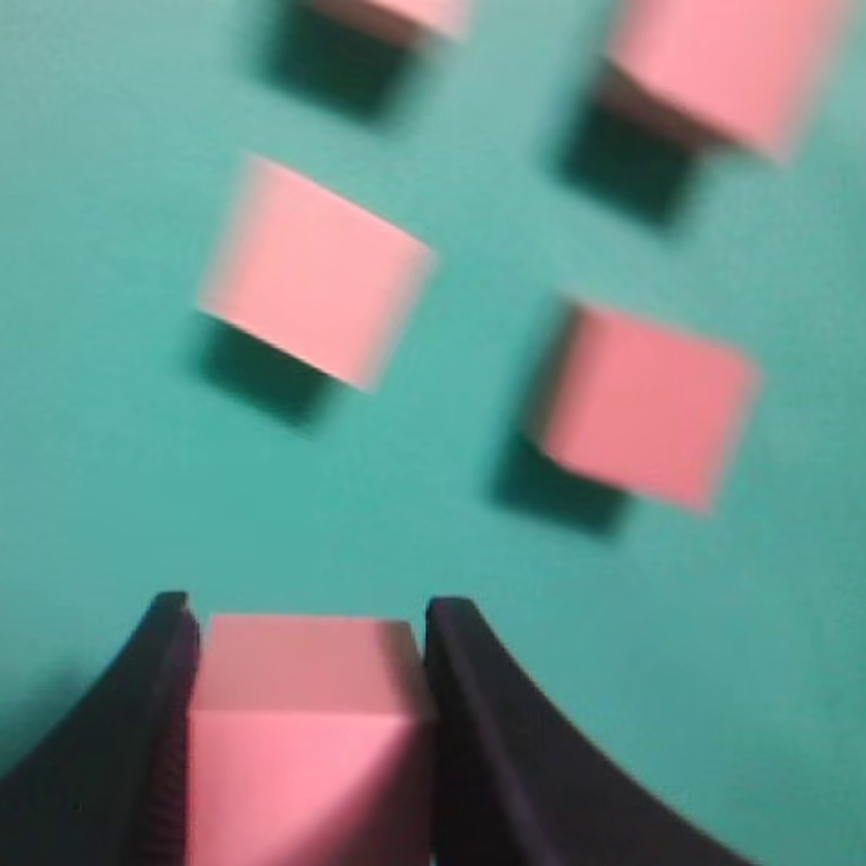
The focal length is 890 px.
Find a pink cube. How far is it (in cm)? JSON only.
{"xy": [310, 714], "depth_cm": 10.0}
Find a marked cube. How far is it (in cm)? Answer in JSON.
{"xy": [731, 67], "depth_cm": 16.5}
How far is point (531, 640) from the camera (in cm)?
22.0
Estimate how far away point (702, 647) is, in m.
0.22
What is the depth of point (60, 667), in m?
0.23
